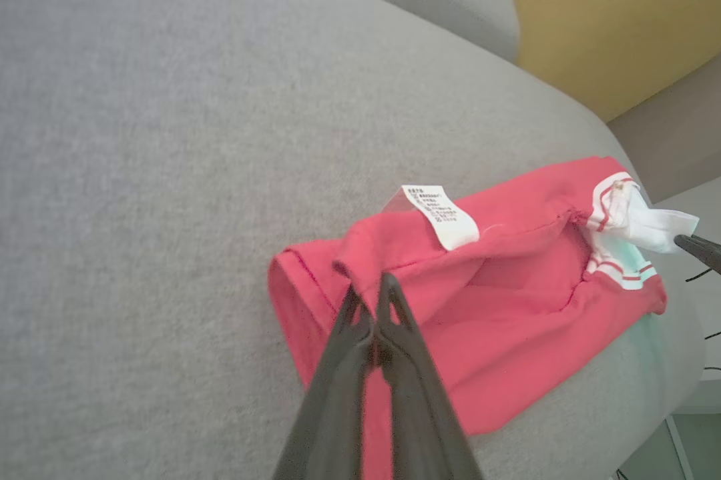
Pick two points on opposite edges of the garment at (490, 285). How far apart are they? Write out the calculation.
Physical span: about 13.5 cm
Opposite edges: (466, 197), (525, 407)
Span in pixels = sqrt((525 - 466)^2 + (407 - 197)^2) = 218 px
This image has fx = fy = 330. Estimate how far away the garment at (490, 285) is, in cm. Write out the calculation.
Depth = focal length * physical span / span in pixels = 330 * 13.5 / 218 = 20.4 cm
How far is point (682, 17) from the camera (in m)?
0.52
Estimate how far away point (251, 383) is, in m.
0.13
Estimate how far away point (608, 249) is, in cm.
29.4
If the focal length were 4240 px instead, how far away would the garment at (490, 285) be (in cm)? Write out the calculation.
Depth = focal length * physical span / span in pixels = 4240 * 13.5 / 218 = 262.6 cm
